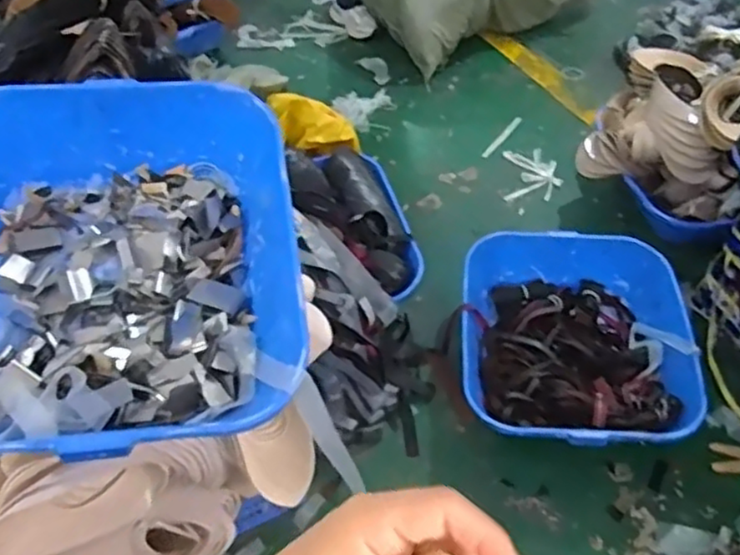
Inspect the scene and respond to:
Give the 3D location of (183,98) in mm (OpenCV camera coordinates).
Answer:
(-292, -280, 1046)

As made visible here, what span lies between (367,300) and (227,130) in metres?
0.609

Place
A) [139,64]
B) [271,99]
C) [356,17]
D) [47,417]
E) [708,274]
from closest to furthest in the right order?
[47,417] → [139,64] → [708,274] → [271,99] → [356,17]

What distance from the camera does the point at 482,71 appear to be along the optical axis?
2.355 meters

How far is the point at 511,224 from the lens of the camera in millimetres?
1949

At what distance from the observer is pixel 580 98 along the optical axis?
2.233 meters

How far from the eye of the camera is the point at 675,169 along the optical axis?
170.6 cm

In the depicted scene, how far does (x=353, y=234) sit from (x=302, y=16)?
1403 mm

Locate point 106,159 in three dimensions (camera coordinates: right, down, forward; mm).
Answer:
(-427, -191, 1087)

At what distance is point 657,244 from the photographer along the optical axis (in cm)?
182.2

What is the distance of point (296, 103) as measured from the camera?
79.11 inches

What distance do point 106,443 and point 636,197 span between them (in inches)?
60.73

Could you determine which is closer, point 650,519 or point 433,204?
point 650,519

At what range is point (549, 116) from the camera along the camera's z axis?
86.21 inches

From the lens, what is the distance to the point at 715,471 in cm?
143.8

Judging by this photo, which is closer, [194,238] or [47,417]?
[47,417]

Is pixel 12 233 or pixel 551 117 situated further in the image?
pixel 551 117

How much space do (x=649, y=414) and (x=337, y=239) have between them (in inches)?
31.20

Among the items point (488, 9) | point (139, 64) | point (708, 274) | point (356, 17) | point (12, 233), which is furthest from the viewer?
point (356, 17)

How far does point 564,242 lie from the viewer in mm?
1757

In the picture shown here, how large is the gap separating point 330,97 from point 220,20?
0.510 meters

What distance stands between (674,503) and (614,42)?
163.0 centimetres

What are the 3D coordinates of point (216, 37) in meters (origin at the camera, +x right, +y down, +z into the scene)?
(-0.569, -0.894, 2.479)
